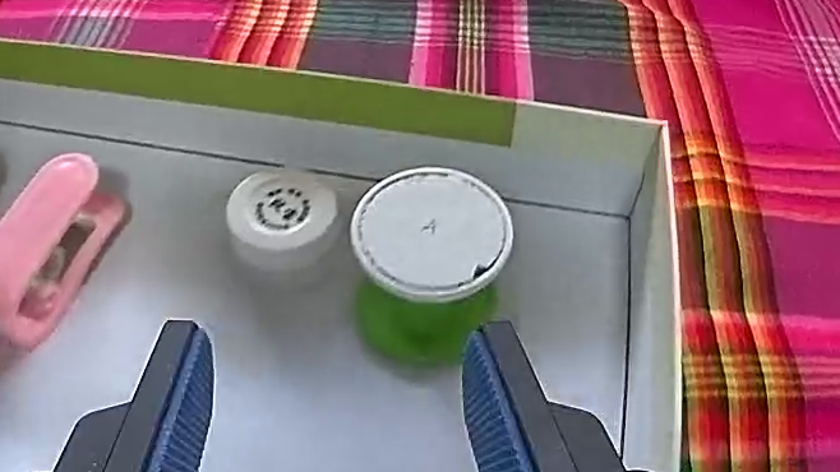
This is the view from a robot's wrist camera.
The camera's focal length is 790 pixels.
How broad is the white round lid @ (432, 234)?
34 millimetres
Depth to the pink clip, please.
176 millimetres
